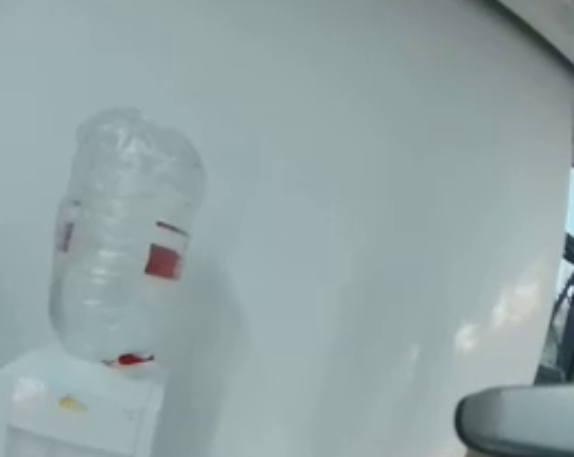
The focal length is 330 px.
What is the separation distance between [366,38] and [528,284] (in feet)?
3.973

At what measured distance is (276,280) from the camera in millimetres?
1004

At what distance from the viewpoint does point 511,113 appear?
4.608 feet

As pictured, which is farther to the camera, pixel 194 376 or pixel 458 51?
pixel 458 51

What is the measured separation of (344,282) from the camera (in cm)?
105.9

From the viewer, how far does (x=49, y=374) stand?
17.21 inches

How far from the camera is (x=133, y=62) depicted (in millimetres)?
1019

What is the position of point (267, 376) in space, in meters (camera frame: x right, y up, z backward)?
(-0.057, -0.452, -0.939)

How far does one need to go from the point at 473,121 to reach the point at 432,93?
21.9 cm

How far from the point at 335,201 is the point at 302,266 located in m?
0.245

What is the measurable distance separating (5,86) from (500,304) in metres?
1.992

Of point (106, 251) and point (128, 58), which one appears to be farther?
point (128, 58)

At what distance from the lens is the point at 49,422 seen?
1.319ft

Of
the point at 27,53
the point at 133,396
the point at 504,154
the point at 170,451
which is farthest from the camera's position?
the point at 504,154

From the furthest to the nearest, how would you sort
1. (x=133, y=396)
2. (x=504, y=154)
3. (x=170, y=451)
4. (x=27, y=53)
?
(x=504, y=154) > (x=27, y=53) > (x=170, y=451) > (x=133, y=396)

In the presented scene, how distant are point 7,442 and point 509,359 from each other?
1691 millimetres

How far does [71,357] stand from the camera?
50.9cm

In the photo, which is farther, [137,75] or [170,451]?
[137,75]

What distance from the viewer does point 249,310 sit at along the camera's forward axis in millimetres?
965

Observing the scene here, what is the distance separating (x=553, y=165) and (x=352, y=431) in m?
1.555

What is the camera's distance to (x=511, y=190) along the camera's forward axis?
1330 mm

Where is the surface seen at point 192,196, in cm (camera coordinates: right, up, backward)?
(-18.2, 6.6, -64.0)

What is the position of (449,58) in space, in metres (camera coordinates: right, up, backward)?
(0.687, 0.752, -1.354)
